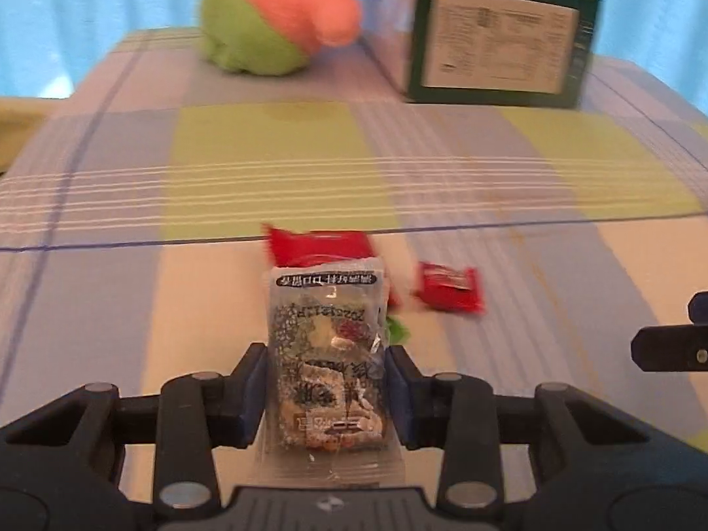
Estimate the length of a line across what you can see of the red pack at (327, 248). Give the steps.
True size ≈ 5.6 cm
Opposite edges: (269, 245), (375, 252)
Apparent size = √((375 − 269)² + (252 − 245)²) = 106 px
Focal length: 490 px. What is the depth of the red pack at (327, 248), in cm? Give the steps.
Depth = focal length × true size ÷ apparent size = 490 × 5.6 ÷ 106 = 25.9 cm
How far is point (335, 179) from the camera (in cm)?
33.8
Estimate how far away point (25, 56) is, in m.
0.903
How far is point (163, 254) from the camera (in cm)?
27.4
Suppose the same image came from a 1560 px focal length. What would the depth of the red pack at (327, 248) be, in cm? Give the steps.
Depth = focal length × true size ÷ apparent size = 1560 × 5.6 ÷ 106 = 82.4 cm
